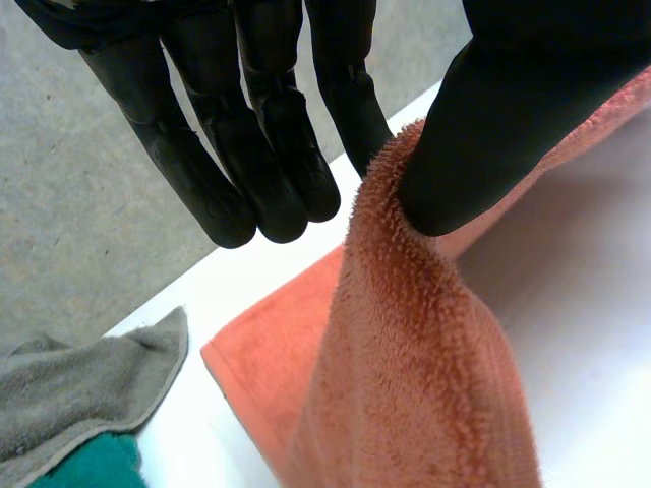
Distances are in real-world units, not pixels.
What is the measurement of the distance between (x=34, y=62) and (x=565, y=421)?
27.00 inches

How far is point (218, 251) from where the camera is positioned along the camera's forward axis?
686 millimetres

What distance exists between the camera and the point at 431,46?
0.953m

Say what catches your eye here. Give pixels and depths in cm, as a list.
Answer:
- teal cloth (86,463): 27.8 cm

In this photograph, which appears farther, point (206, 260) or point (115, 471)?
point (206, 260)

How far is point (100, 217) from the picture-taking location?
1.951 feet

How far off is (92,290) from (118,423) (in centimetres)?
33.7

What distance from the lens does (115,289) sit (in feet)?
2.036

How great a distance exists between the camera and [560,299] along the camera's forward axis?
0.256 meters

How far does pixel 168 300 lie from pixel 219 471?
36.9 centimetres

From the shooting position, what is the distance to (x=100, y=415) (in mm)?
331

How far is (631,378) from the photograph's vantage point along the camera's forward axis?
202 millimetres

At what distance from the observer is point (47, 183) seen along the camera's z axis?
55.2 cm

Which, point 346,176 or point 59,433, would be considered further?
point 346,176

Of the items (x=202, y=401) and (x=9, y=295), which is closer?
(x=202, y=401)

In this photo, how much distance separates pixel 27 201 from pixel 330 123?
20.85 inches

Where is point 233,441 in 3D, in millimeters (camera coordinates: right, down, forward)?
(-68, 143, 292)

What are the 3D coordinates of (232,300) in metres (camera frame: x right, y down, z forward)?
(-0.116, 0.065, 0.492)
